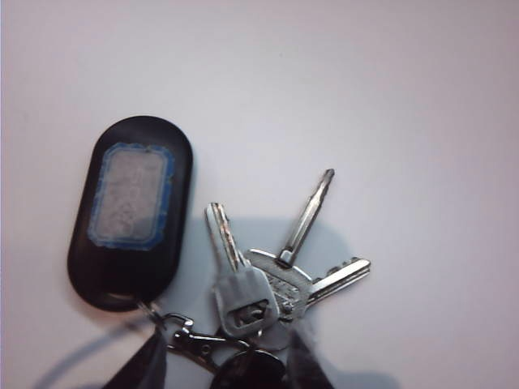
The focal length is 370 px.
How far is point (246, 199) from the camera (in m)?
0.143
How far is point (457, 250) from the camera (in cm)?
14.8
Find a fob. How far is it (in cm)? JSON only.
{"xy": [128, 230], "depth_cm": 12.0}
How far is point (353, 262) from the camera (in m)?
0.139
